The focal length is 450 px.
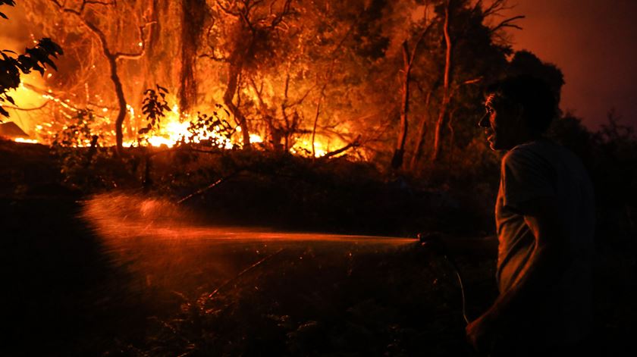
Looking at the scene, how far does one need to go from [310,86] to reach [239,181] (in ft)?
25.0

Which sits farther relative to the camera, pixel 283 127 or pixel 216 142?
pixel 283 127

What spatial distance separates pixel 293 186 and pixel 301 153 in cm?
634

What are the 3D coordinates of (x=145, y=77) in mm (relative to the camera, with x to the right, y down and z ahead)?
(-6075, -3536, 15883)

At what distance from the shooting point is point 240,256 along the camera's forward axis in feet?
22.0

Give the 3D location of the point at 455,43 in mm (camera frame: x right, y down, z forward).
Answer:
(4740, -4674, 15688)

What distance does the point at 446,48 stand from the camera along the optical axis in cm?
1681

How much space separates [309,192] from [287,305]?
17.6ft

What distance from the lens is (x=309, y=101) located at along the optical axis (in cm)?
1758

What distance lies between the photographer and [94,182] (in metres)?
9.78

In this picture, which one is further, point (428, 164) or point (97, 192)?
point (428, 164)

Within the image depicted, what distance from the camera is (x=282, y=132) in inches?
656

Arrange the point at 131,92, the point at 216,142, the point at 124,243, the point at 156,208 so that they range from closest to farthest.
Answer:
the point at 124,243 < the point at 156,208 < the point at 216,142 < the point at 131,92

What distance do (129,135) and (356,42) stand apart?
9.44 m

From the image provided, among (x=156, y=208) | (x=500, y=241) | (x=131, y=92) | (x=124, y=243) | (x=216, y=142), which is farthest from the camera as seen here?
(x=131, y=92)

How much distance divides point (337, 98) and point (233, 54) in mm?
4356

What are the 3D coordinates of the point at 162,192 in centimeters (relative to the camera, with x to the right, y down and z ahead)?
(-326, 29, 947)

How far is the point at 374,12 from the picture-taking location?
16828 millimetres

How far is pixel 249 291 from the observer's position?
5555mm

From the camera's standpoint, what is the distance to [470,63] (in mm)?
16578

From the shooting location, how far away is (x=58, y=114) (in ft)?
67.9

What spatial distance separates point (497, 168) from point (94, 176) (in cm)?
1163

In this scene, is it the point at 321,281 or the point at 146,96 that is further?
the point at 146,96
